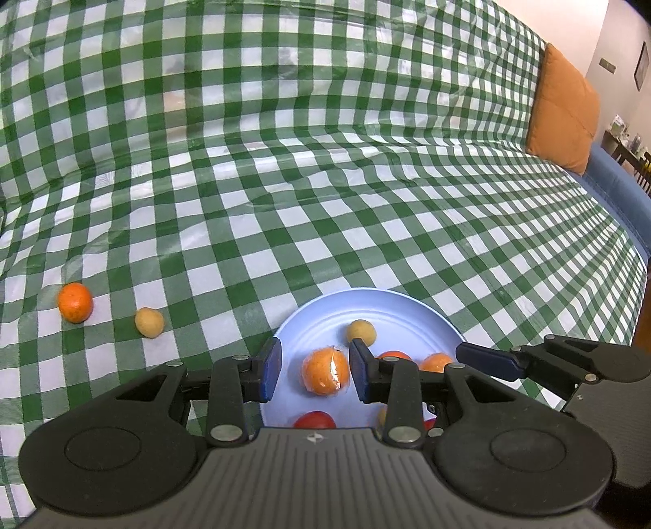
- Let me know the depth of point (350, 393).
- roughly 9.7 inches
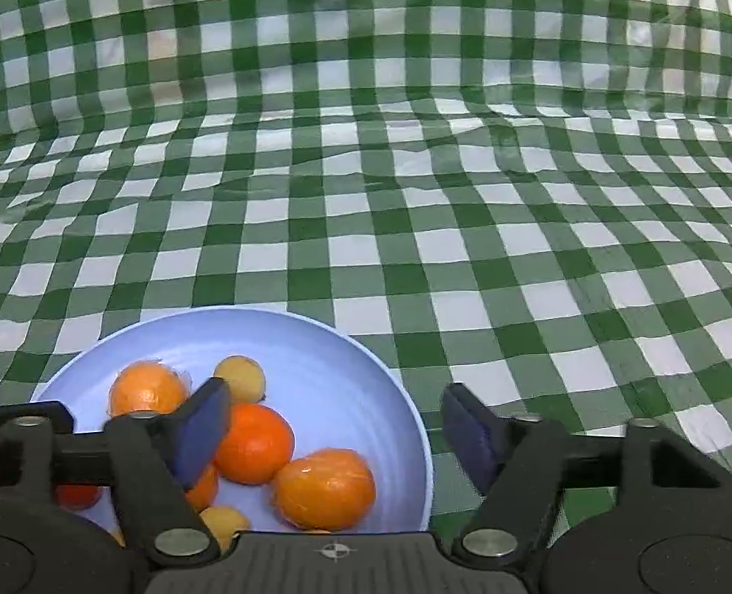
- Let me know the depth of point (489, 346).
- roughly 12.0 inches
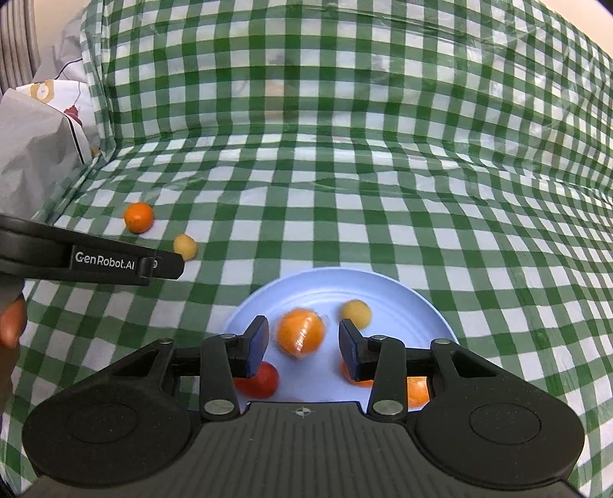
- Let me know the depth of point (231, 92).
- roughly 17.8 inches
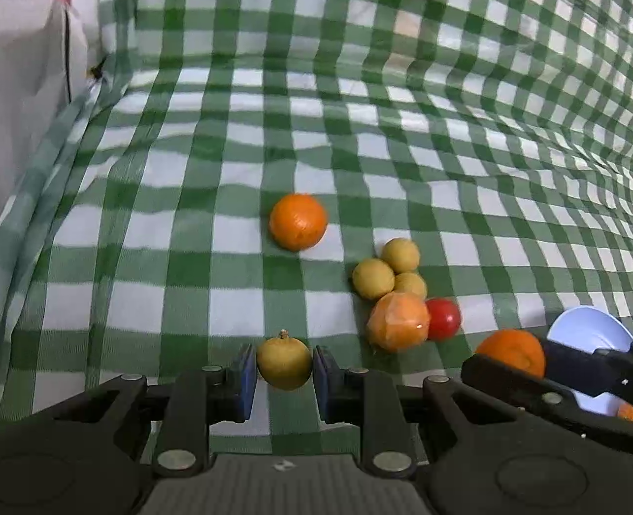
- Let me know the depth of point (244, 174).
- roughly 11.2 inches
